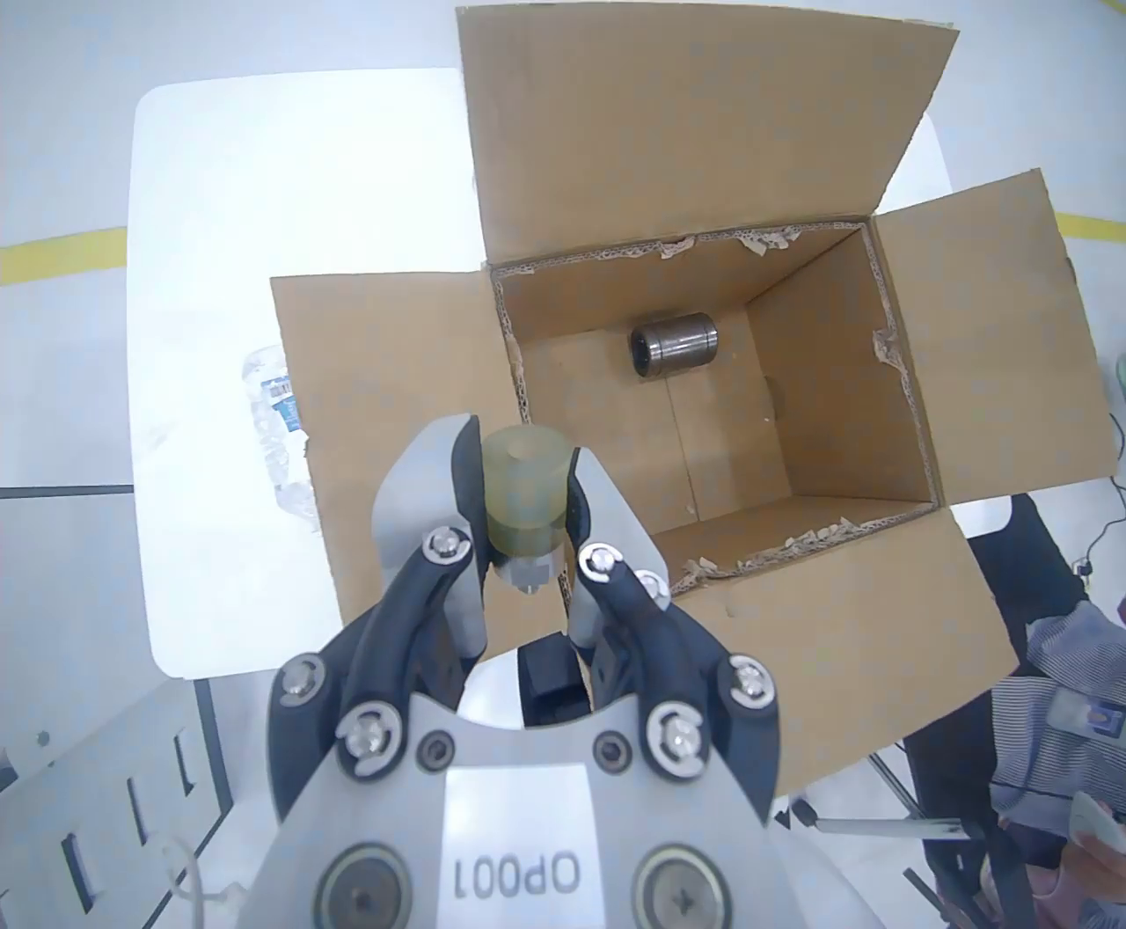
the dark metal sleeve seen at 672,350 measured length (metres): 0.083
longest extent of the pale yellow cylinder seen at 528,503 (metres): 0.037
point-to-point distance the pale yellow cylinder seen at 528,503–the open cardboard box seen at 983,350 (metres): 0.378
the open cardboard box seen at 983,350/the pale yellow cylinder seen at 528,503 closer to camera: pale yellow cylinder
